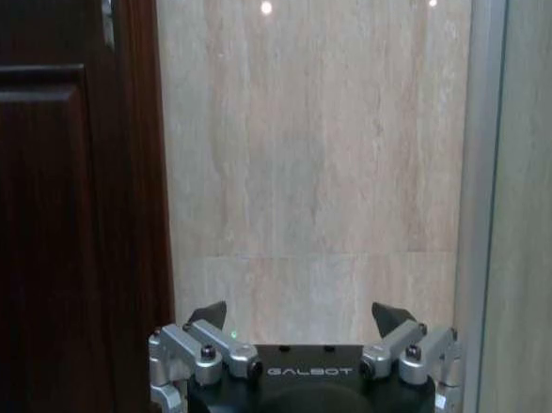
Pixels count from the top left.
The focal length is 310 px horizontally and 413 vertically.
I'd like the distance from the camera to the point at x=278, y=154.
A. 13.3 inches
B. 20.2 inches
B. 20.2 inches
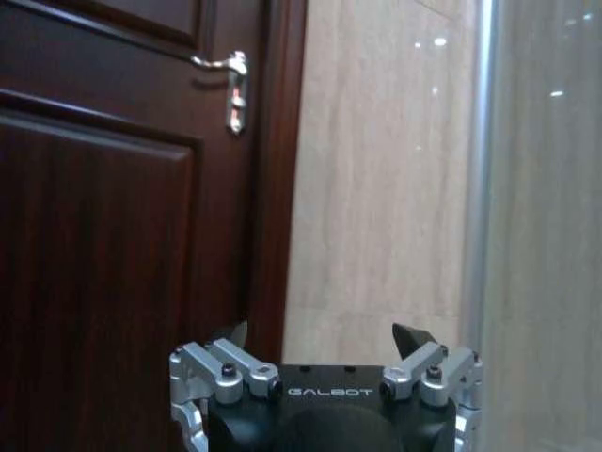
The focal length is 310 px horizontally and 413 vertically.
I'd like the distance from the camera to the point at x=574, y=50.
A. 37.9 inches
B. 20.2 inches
A. 37.9 inches
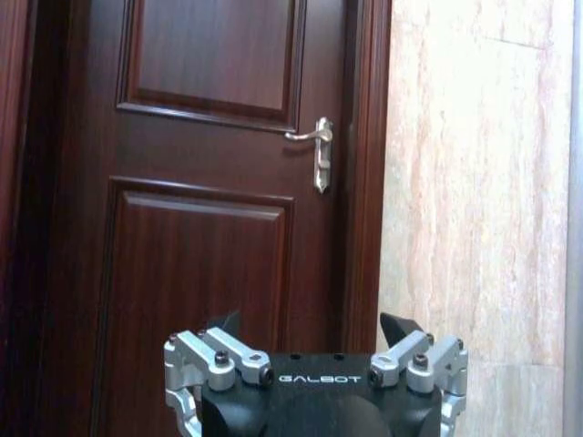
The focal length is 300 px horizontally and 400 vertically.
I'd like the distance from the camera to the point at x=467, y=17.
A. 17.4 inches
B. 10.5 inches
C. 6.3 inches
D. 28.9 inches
D. 28.9 inches
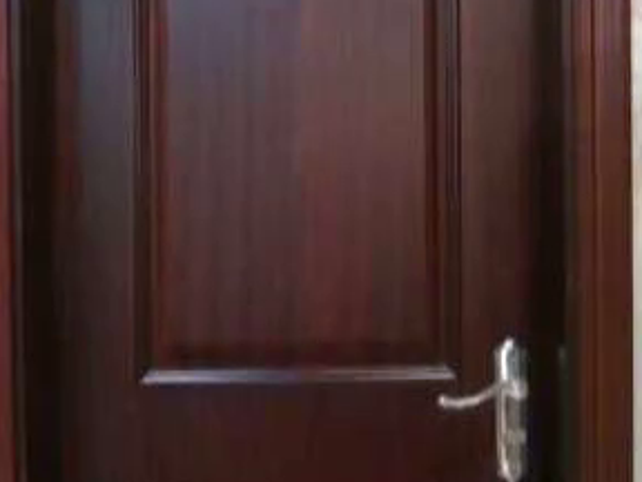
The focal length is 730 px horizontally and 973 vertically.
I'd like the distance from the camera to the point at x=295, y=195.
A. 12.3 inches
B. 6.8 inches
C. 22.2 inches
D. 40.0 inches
D. 40.0 inches
